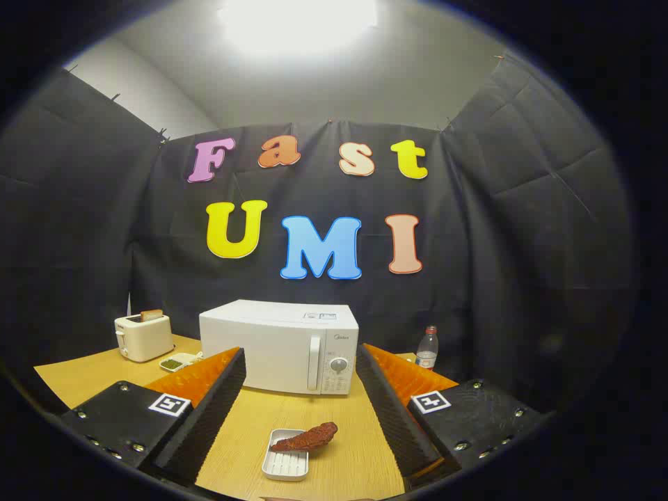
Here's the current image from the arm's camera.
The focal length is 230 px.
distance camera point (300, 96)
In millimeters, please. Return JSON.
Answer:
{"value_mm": 1900}
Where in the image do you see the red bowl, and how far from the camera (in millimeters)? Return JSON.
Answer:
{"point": null, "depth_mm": null}
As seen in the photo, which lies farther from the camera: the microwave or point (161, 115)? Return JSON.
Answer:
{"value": "point (161, 115)"}
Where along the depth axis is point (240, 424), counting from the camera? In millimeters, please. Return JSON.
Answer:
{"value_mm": 310}
